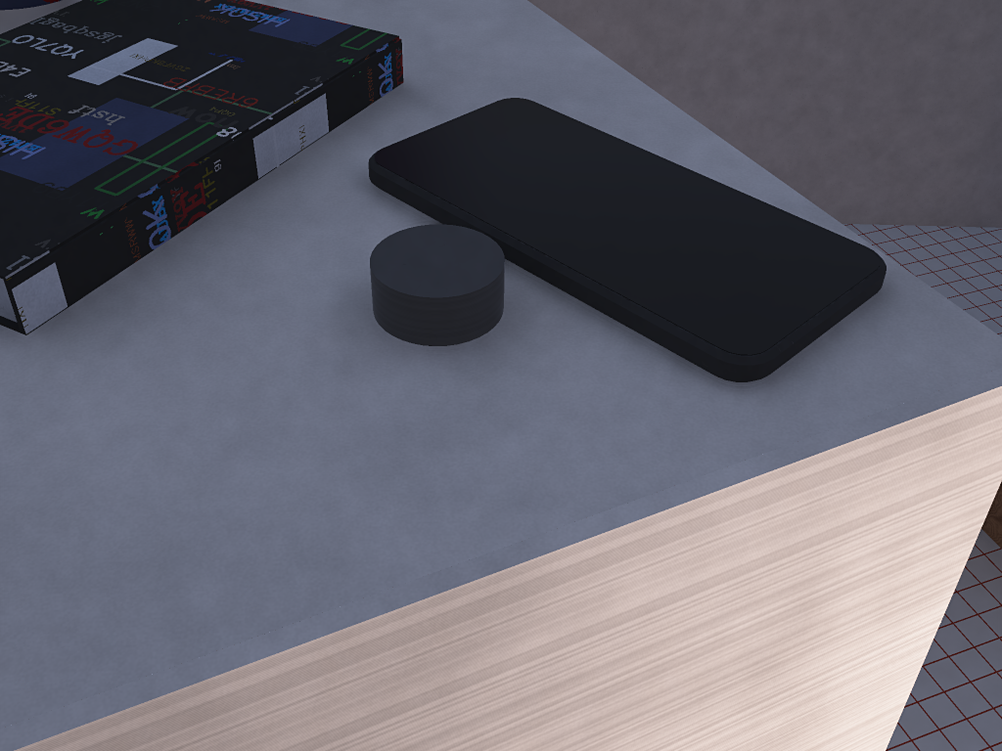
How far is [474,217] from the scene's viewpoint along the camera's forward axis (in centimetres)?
30.9

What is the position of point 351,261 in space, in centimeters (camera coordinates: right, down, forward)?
(-4.2, -3.2, 30.5)

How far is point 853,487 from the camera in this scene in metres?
0.26

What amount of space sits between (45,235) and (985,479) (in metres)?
0.26

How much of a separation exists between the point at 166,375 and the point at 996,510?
2.09m

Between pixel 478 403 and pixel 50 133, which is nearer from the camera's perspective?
pixel 478 403

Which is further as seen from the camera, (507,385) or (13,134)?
(13,134)

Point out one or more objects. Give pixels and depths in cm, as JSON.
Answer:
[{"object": "book", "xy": [156, 127], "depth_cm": 32.9}, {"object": "cap", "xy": [437, 285], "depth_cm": 26.9}]

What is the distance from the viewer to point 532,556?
0.22 m

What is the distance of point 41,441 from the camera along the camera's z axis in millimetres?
244

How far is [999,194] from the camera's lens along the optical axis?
2958 millimetres

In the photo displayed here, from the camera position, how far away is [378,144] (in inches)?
14.20

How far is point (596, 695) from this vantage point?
263 millimetres

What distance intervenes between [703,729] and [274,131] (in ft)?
0.72

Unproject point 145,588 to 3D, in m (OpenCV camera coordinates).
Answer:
(-0.070, 0.042, 0.212)

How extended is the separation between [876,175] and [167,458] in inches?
116.37

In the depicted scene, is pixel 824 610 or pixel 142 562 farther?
pixel 824 610

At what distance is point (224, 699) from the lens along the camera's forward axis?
7.91 inches
